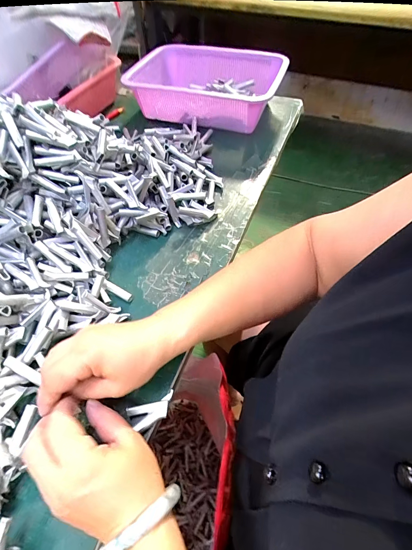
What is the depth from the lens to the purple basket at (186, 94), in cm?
61.4
